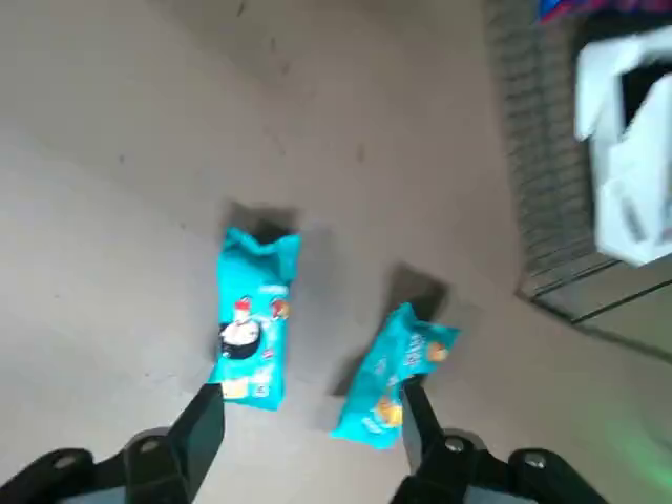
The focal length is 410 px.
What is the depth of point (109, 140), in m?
0.251
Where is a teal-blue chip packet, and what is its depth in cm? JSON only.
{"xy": [255, 272], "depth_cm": 26.2}
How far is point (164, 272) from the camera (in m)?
0.281
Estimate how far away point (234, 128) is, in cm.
26.4
